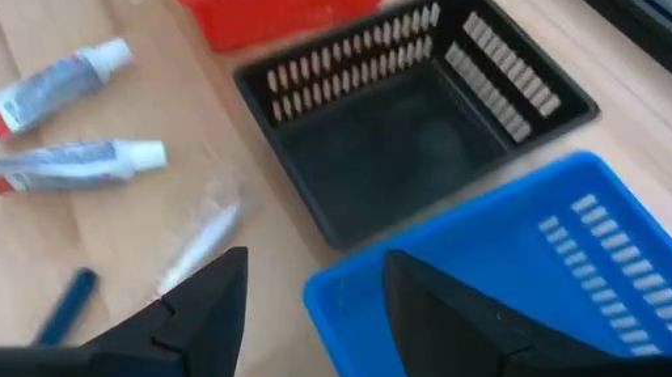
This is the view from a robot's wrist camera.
Moving the white tube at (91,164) away from the photo's centre by pulling: which side is the puller on, left or right? Answer: left
If the camera turned away from the white tube by mistake, from which edge of the view would the white tube leave, right or left? Answer: left
